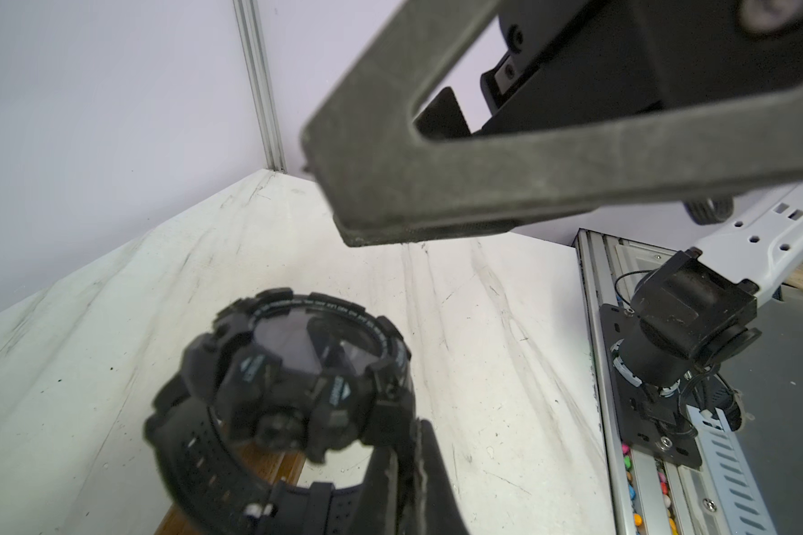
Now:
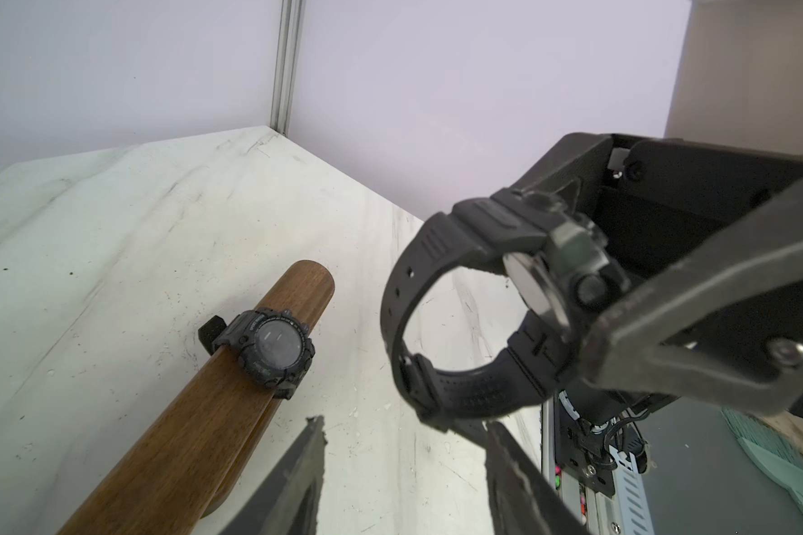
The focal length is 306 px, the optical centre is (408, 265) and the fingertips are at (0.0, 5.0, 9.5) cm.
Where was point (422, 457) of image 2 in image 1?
[463, 470]
